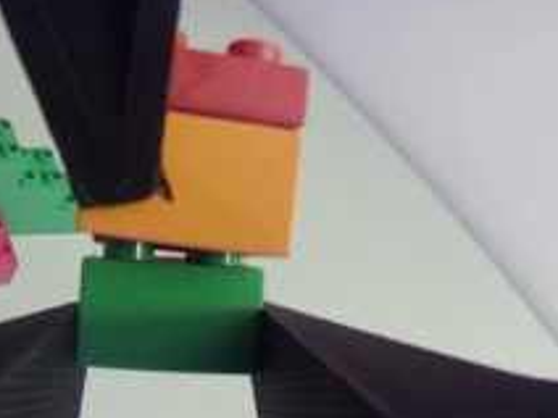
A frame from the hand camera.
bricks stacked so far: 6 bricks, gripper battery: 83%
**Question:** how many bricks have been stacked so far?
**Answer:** 6 bricks

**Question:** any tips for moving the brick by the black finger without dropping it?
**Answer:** grip it firmly by its flat sides and keep it level as you move it.

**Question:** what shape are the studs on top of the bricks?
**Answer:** they're short, round cylinders.

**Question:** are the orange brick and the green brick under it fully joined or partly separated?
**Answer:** separated

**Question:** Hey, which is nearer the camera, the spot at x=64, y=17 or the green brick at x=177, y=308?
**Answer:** spot at x=64, y=17

